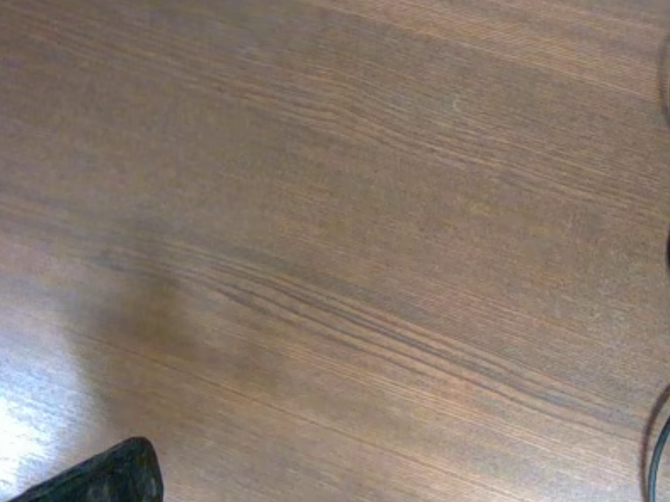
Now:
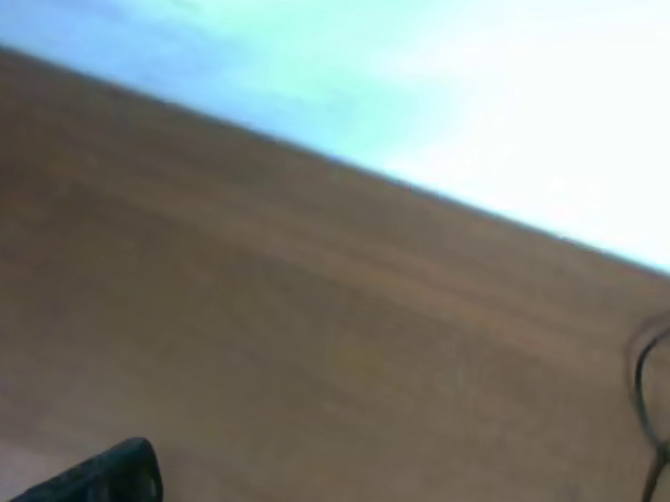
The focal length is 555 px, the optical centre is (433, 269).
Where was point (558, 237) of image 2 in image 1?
out of view
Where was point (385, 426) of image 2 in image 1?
[375, 169]
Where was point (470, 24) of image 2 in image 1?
out of view
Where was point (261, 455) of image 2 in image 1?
[242, 213]
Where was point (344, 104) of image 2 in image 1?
out of view
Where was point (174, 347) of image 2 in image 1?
[122, 105]
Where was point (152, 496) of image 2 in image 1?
on the gripper
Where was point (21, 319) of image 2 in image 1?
out of view
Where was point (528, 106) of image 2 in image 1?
out of view
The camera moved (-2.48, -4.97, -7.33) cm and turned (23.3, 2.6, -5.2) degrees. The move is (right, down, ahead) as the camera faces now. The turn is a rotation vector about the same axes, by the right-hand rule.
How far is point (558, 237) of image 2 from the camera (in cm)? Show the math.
Same point in image 1: out of view, so can't triangulate
Depth: about 64.2 cm
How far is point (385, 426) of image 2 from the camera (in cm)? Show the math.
Same point in image 1: (375, 169)
Lens distortion: small
Without the rotation = (375, 169) rotated by (-23.3, -2.6, 5.2) degrees = (347, 392)
Disparity in x = 347 - 385 = -38 px
Pixels from centre = 347 - 433 = -86 px
Depth = (focal length * move right - pixels from centre * move ahead) / disparity = (555 * (-2.48) - (-86) * (-7.33)) / (-38) = (-1376.4 - 630.38) / (-38) = -2006.78 / (-38) = 52.8 cm
